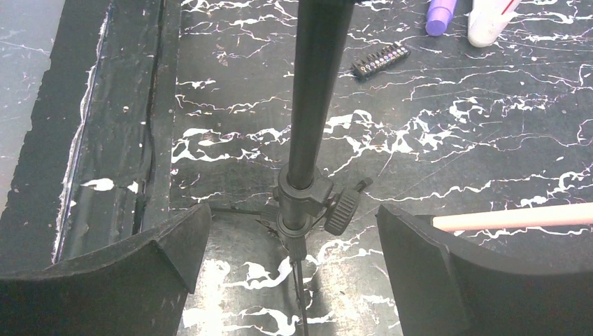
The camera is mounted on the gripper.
Q: If the gripper ignored the item closer to the image's bottom edge, which of the purple tube seen at x=441, y=14 or the beige-pink tube seen at x=571, y=213 would it pick?
A: the purple tube
Q: If the purple tube seen at x=441, y=14 were perfectly sharp in this shot, would any blur on the beige-pink tube seen at x=571, y=213 come from it being behind the focus or in front of the focus?
A: in front of the focus
Q: Where should a robot be, left or right of the purple tube seen at x=441, y=14, to pull it away from the side edge of the picture it's nearest?
A: left
Q: Of the two sideways gaps around the beige-pink tube seen at x=571, y=213, is the gap to the left border the larger one?
A: yes
